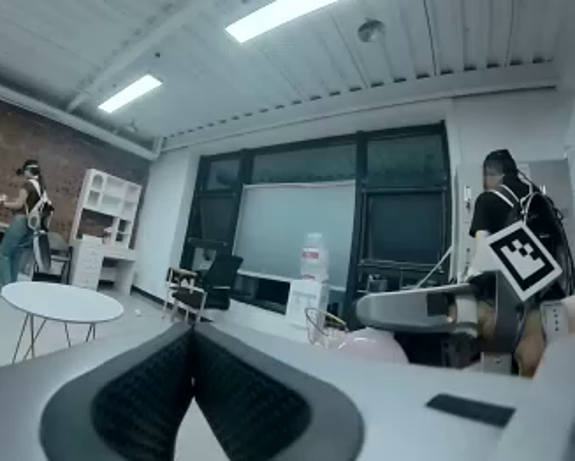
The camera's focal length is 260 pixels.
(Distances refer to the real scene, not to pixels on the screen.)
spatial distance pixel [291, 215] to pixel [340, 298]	3.9 feet
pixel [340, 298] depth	10.0 feet
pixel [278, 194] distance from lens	12.0 feet
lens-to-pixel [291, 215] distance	11.6 feet
